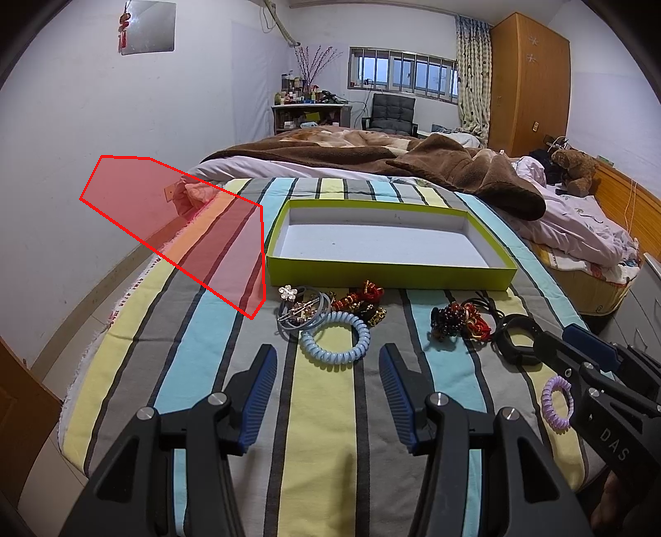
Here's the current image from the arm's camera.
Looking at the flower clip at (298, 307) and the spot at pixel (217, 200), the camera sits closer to the flower clip at (298, 307).
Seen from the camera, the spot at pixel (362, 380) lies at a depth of one hundred seventy-five millimetres.
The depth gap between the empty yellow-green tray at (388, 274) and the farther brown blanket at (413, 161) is four hundred ninety millimetres.
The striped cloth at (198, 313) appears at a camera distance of two hundred nineteen millimetres.
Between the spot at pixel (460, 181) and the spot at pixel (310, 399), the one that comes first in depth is the spot at pixel (310, 399).
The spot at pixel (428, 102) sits two thousand fourteen millimetres from the camera.
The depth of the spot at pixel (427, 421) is seventy millimetres.
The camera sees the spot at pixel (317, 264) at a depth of two hundred thirty-two millimetres.
